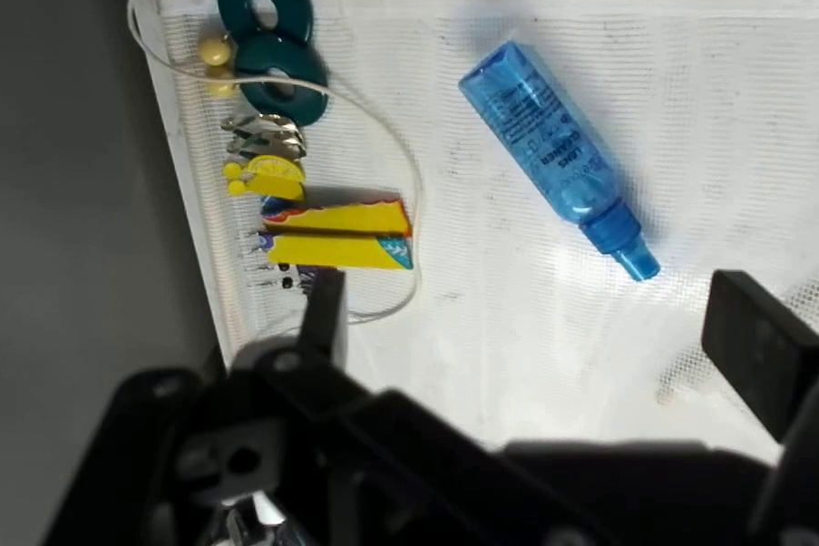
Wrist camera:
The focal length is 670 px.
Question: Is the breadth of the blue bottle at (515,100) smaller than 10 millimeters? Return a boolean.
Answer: false

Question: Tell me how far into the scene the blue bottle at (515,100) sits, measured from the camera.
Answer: 280 millimeters

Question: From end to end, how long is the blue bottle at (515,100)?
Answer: 127 millimeters

